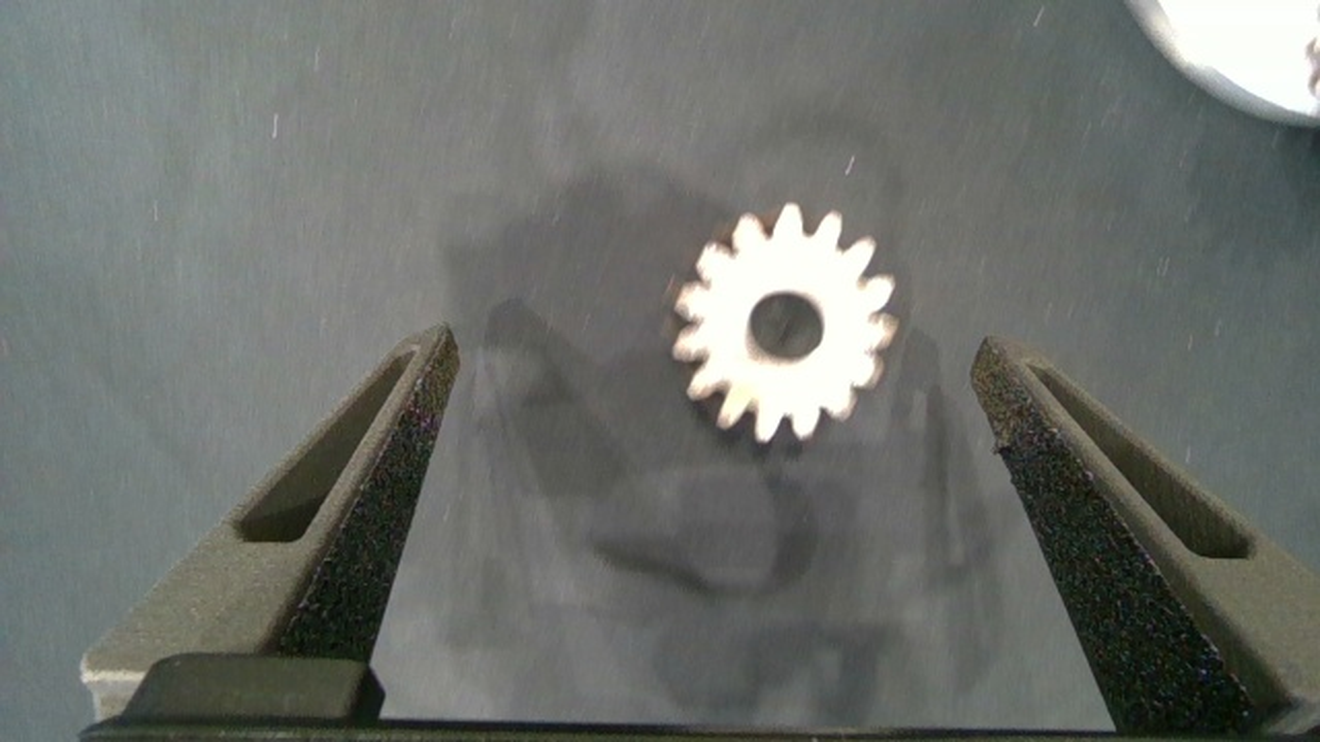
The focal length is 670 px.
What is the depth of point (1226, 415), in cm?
16.8
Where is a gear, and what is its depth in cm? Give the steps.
Location: (776, 264)
Edges: (702, 255), (861, 386)
Apparent span = sqrt((861 - 702)^2 + (386 - 255)^2) = 206 px
True span ≈ 4.0 cm
Depth = focal length * true span / apparent span = 670 * 4.0 / 206 = 13.0 cm
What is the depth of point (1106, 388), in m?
0.164
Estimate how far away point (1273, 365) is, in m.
0.167
